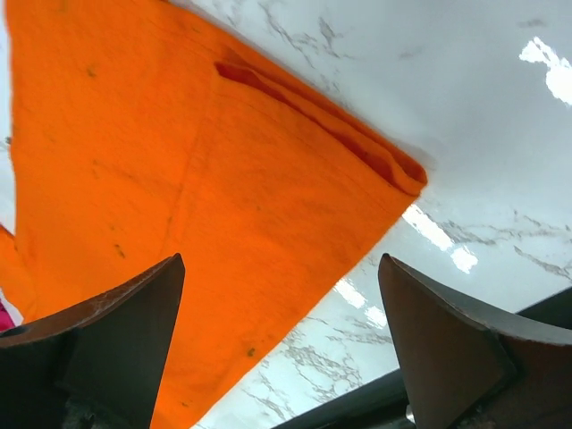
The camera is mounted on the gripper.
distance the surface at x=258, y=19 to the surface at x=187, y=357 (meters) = 0.327
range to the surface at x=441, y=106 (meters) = 0.159
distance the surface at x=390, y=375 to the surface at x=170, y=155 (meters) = 0.225
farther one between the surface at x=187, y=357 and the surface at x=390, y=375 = surface at x=187, y=357
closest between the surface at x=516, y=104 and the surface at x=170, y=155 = surface at x=516, y=104
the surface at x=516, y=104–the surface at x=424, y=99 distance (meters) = 0.036
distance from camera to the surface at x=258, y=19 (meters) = 0.178
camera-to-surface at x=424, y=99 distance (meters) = 0.160
